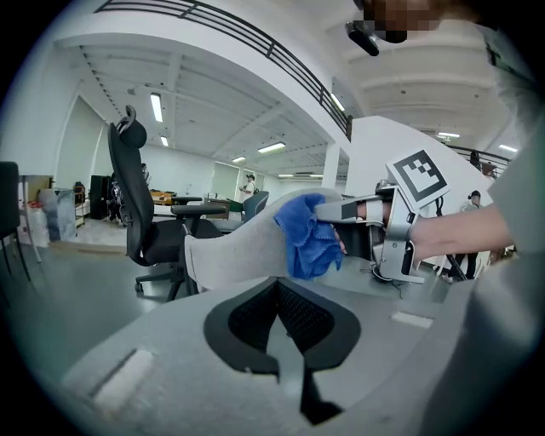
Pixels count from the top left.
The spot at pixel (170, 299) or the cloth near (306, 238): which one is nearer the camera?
The cloth near (306, 238).
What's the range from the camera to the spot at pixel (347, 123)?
3.27 meters.
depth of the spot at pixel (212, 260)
0.24 meters.
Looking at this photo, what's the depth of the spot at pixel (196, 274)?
0.27 meters.
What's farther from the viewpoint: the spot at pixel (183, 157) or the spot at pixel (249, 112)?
The spot at pixel (183, 157).
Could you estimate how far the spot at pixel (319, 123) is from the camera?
2.10 meters.
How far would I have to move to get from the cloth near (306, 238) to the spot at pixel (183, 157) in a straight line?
6.19 meters.
